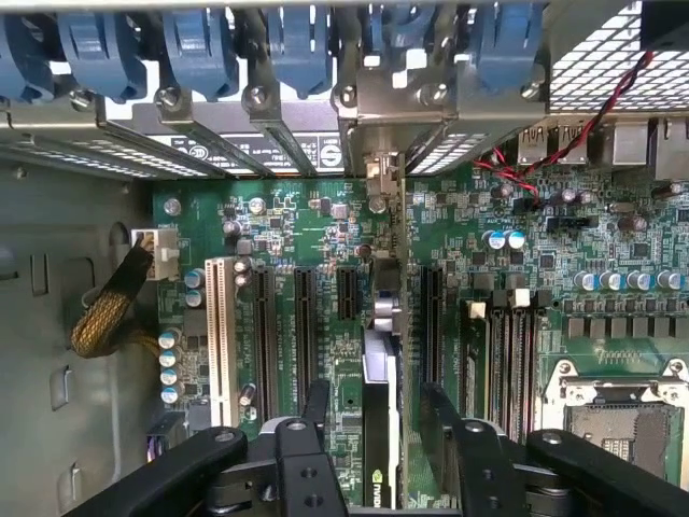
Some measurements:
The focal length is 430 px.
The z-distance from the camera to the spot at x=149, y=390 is 21.2 cm.
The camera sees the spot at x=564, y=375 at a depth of 21.0 cm.
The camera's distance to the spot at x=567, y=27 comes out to 9.2 cm.
